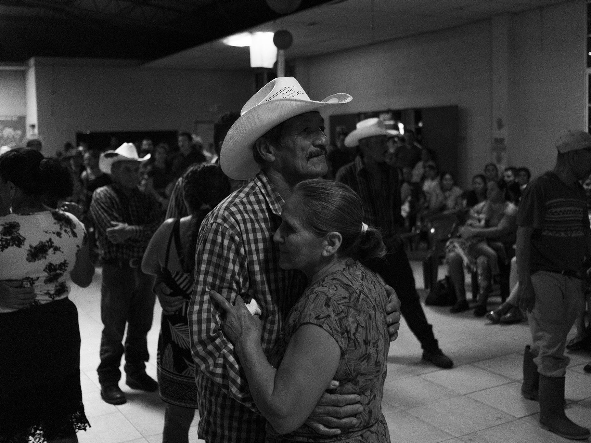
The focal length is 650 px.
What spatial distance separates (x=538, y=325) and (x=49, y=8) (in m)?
12.5

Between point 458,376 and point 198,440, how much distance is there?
1888 millimetres

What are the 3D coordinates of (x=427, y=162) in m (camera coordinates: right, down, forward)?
(2.18, -0.97, 10.81)

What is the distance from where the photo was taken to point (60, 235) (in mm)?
2419

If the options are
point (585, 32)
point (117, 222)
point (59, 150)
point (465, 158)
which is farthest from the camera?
point (59, 150)

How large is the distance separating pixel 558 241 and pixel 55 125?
14.2 m

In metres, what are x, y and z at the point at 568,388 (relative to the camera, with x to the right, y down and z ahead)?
(1.73, 1.06, 4.17)

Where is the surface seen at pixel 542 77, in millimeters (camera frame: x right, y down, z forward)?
(3680, -2139, 9791)

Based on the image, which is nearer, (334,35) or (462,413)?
(462,413)

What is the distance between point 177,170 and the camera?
9194 mm

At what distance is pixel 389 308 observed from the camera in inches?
65.3

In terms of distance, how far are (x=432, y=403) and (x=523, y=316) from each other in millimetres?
2265

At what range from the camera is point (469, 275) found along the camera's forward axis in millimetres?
7996

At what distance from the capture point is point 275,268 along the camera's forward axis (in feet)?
5.57

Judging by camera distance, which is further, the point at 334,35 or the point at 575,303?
the point at 334,35

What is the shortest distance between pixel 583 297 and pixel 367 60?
405 inches

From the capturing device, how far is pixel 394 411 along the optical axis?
151 inches

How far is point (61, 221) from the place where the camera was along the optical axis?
245cm

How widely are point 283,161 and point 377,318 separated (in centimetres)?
50

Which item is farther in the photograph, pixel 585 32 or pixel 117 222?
pixel 585 32

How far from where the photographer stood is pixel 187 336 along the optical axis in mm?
2709

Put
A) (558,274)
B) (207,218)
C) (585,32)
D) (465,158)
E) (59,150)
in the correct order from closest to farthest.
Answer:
(207,218)
(558,274)
(585,32)
(465,158)
(59,150)

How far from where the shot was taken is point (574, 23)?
9179mm
